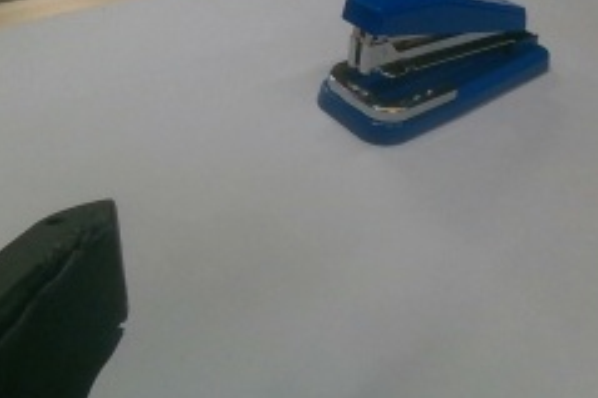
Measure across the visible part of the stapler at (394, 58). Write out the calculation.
True size ≈ 11.0 cm
Edges: (318, 97), (508, 2)
Size in pixels = √((508 − 318)² + (97 − 2)²) = 212 px
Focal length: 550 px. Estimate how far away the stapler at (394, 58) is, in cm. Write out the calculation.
Depth = focal length × true size ÷ size in pixels = 550 × 11.0 ÷ 212 = 28.5 cm
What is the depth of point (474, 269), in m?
0.20
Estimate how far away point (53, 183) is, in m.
0.23
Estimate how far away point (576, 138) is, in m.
0.26
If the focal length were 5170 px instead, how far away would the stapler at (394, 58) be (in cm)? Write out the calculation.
Depth = focal length × true size ÷ size in pixels = 5170 × 11.0 ÷ 212 = 268.3 cm
